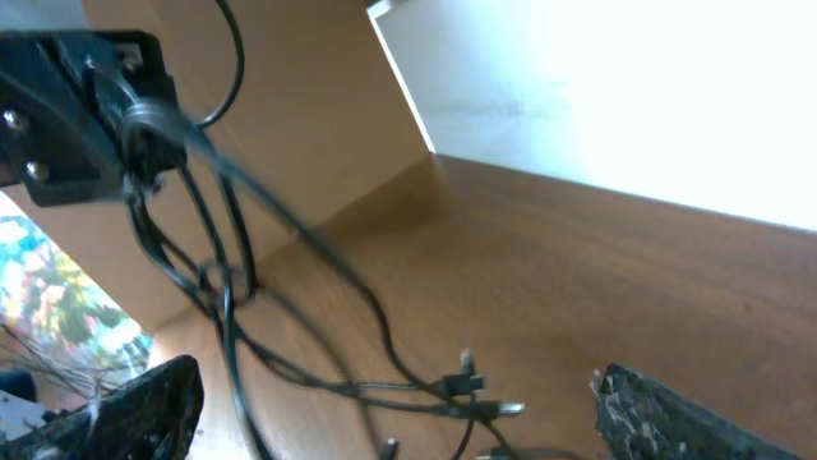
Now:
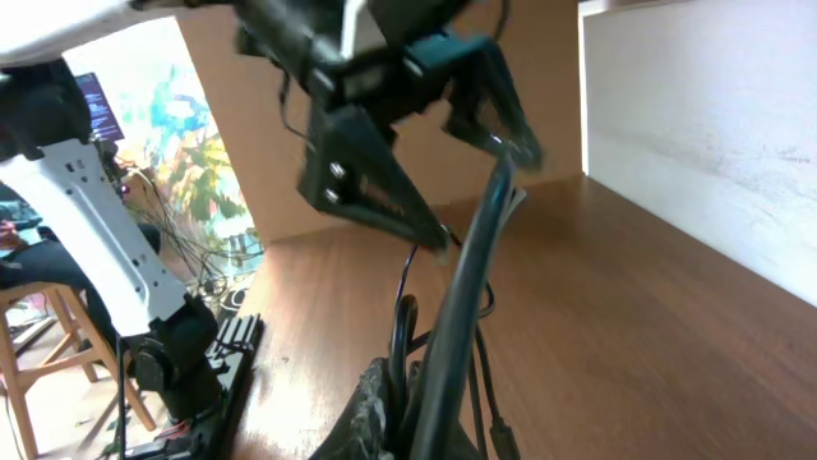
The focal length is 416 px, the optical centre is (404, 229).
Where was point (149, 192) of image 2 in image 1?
[3, 336]
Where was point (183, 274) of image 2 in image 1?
[77, 406]
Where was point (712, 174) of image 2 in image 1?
[517, 115]
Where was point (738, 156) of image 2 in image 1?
[526, 95]
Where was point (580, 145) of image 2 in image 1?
[419, 128]
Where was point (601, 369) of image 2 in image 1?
[483, 308]
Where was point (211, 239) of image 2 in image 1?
[101, 357]
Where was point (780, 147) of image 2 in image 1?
[547, 78]
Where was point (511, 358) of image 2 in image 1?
[409, 333]
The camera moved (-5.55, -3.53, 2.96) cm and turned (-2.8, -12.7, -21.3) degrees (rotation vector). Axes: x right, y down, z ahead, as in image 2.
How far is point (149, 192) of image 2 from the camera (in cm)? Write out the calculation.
Same point in image 1: (3, 336)
Lens distortion: small
Corrected for the turn = (3, 336) rotated by (2.8, 12.7, 21.3) degrees = (146, 187)
Disparity in y = 187 - 192 = -5 px, too small to triangulate
Depth by eye ≈ 250.9 cm
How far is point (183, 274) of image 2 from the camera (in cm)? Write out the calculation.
Same point in image 1: (77, 406)
Lens distortion: small
Corrected for the turn = (77, 406) rotated by (2.8, 12.7, 21.3) degrees = (177, 265)
Disparity in y = 265 - 274 = -9 px, too small to triangulate
Depth by eye ≈ 270.8 cm
